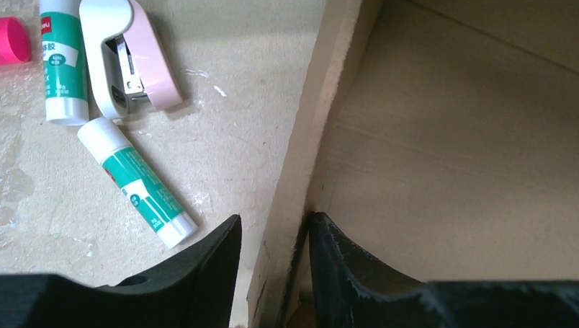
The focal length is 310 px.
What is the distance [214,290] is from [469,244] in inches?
6.81

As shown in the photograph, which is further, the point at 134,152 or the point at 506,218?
the point at 506,218

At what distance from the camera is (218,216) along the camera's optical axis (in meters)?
0.189

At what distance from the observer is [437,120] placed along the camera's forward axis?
19.8cm

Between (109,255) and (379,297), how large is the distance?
7.33 inches

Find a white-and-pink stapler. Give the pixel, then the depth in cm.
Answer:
(129,52), 17.3 cm

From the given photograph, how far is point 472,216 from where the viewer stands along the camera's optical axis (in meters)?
0.198

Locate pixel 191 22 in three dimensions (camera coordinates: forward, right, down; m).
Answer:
(0.196, -0.061, -0.089)

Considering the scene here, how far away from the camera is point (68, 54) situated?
172 millimetres

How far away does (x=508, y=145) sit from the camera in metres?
0.200

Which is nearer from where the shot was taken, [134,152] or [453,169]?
[134,152]

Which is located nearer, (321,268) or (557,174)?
(321,268)

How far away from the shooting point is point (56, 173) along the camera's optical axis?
7.25 inches

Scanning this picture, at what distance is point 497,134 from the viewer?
0.657 ft

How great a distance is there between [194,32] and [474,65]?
18.2 cm

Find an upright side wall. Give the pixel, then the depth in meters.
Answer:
(313, 143), 0.119 meters

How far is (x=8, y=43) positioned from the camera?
172mm

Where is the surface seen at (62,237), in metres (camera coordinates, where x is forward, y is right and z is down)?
(0.182, -0.133, 0.043)

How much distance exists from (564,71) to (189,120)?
250 mm
